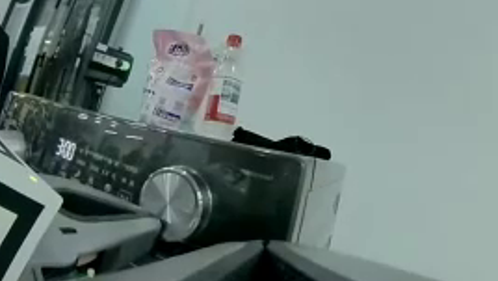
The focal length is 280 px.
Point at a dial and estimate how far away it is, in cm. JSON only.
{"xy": [171, 194], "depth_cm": 23.1}
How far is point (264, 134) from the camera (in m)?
1.079
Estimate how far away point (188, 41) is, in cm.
67.4
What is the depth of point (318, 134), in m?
1.010
